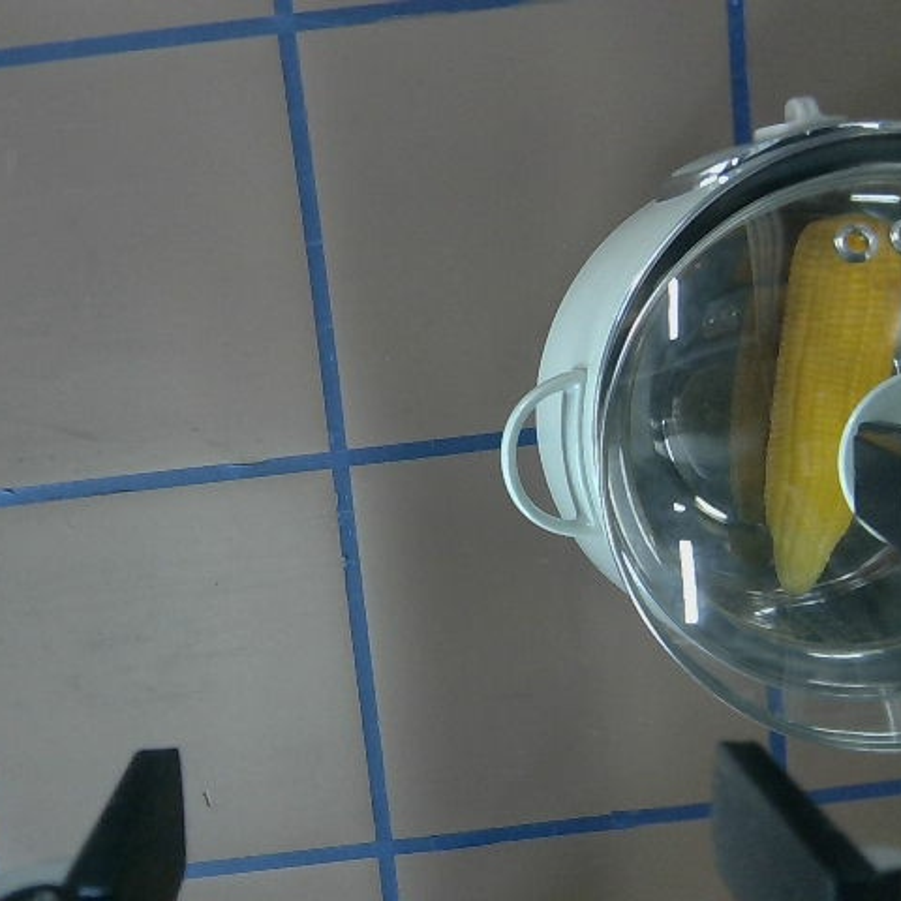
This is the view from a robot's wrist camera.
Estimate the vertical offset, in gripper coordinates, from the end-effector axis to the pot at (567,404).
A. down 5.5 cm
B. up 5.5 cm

B

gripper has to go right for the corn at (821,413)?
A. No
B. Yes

B

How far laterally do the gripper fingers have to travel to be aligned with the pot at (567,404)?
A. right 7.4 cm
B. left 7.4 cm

A

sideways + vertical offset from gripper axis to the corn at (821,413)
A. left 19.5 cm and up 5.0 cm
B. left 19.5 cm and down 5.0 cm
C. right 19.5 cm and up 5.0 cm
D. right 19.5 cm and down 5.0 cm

C

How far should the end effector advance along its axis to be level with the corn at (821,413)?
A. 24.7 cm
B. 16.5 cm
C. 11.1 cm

A

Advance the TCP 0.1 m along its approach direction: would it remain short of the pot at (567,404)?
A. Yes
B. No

A

